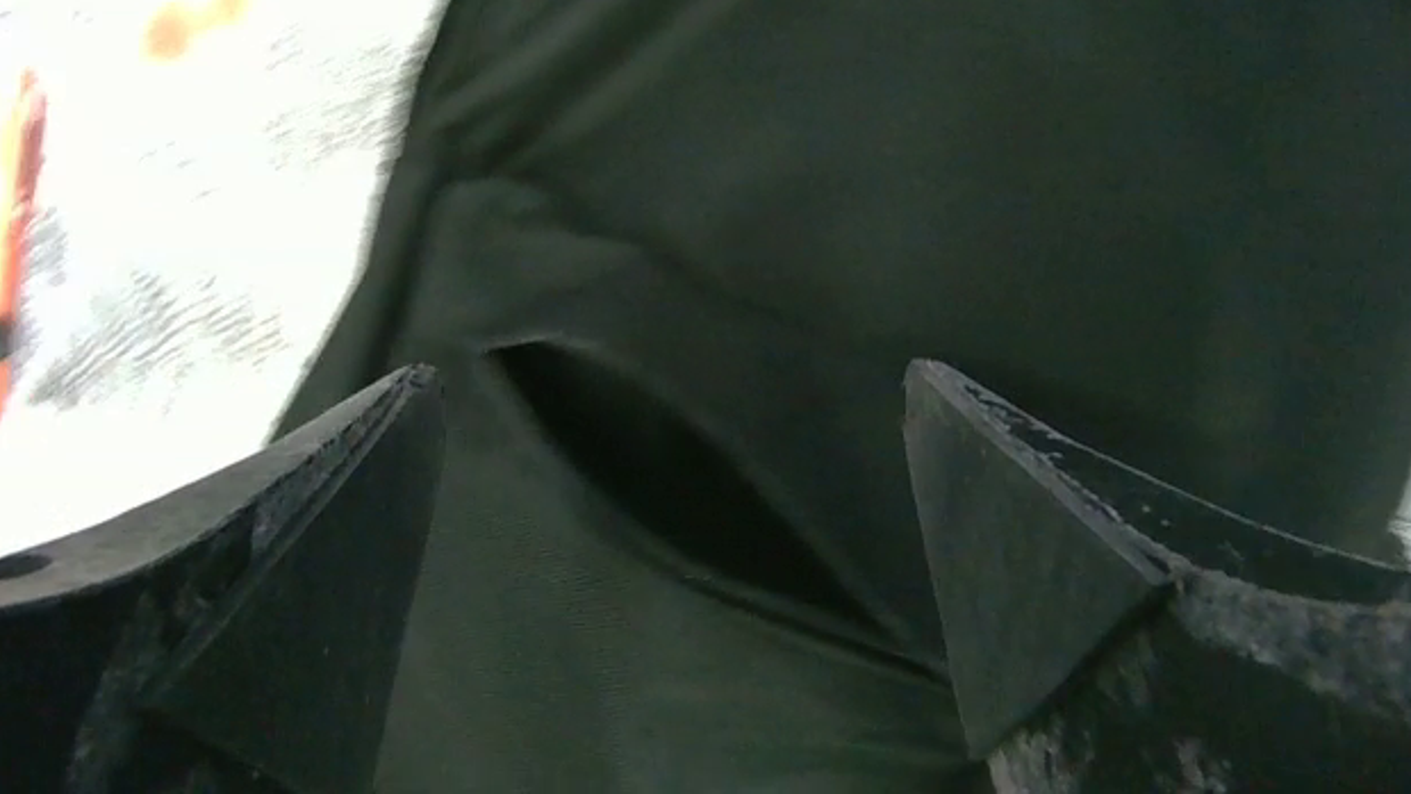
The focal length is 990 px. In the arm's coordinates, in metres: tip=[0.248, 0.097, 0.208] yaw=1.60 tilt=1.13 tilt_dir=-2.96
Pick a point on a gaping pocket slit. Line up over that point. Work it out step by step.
Gaping pocket slit: pixel (656, 478)
Where the gripper would land: (792, 416)
Offset right in the picture ≈ -0.026 m
Offset up in the picture ≈ -0.014 m
Picture right, in the arm's axes = (cos(yaw), sin(yaw)) = (cos(1.60), sin(1.60)) = (-0.029, 1.000)
Picture up, in the arm's axes = (-sin(yaw), cos(yaw)) = (-1.000, -0.029)
Move = offset right × picture right + offset up × picture up = -0.026 × (-0.029, 1.000) + (-0.014) × (-1.000, -0.029) = (0.015, -0.026) m
Goal = tip + move = (0.248, 0.097) + (0.015, -0.026) = (0.263, 0.071) m
Distance to move = √(0.015² + (-0.026)²) = 0.030 m
Already lined up (within 0.02 m)? 0.030 ≥ 0.02, so no
